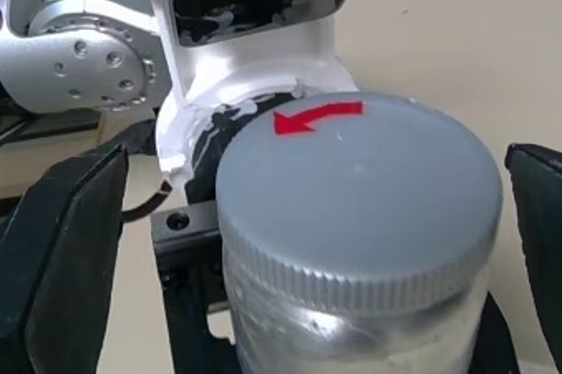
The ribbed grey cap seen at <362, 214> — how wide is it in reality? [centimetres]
4.6 centimetres.

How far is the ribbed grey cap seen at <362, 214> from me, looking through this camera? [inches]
4.1 inches.

